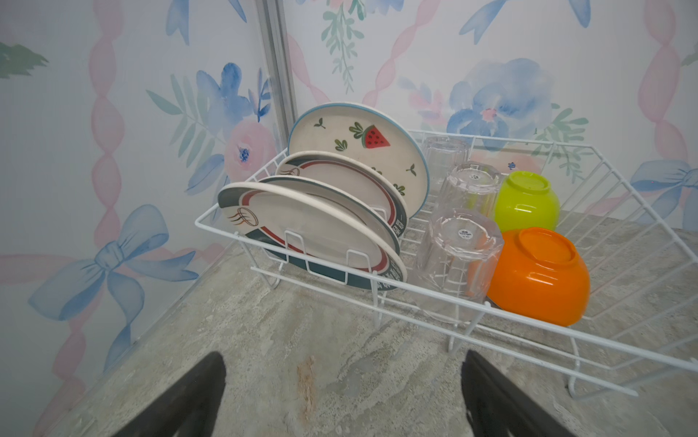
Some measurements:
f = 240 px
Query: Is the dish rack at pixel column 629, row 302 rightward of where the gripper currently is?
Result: Yes
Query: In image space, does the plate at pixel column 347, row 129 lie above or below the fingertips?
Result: Above
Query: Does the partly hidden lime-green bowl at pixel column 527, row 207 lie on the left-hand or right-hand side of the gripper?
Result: right
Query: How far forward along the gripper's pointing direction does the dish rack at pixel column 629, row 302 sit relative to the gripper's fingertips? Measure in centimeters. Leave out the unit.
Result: 16.5
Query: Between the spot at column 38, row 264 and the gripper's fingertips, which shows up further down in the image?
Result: The gripper's fingertips
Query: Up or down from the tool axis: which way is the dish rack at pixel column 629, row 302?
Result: down
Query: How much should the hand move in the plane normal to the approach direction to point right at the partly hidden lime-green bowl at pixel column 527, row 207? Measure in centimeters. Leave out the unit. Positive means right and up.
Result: 26.2, -4.5
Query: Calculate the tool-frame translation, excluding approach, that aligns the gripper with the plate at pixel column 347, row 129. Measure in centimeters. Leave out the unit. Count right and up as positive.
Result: 0.9, 5.1
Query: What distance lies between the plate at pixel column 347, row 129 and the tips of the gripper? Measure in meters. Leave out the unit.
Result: 0.259
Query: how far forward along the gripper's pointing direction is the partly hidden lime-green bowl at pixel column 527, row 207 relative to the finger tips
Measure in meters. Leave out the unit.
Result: 0.252
